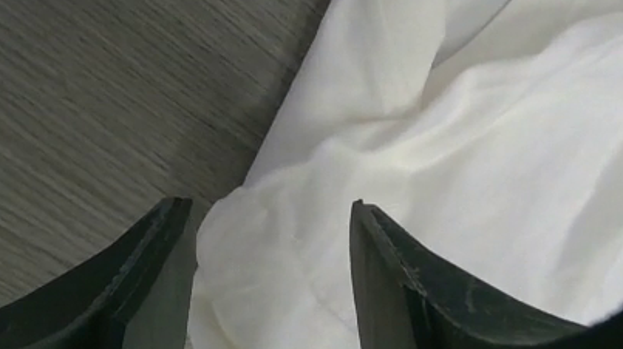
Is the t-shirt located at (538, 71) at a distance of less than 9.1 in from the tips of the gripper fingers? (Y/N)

Y

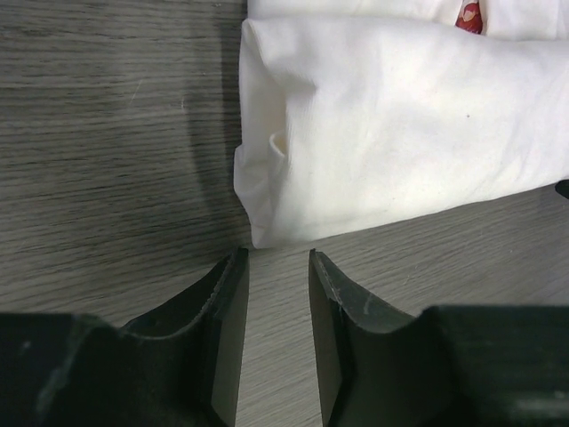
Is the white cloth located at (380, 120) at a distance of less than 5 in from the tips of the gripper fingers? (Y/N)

Y

